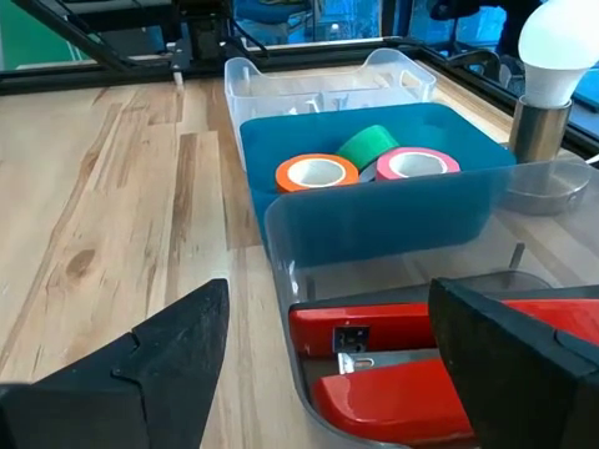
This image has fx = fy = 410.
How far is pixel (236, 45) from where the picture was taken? About 67.7 cm.
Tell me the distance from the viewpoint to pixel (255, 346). About 23.9 cm.
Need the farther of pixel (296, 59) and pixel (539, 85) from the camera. Pixel (296, 59).
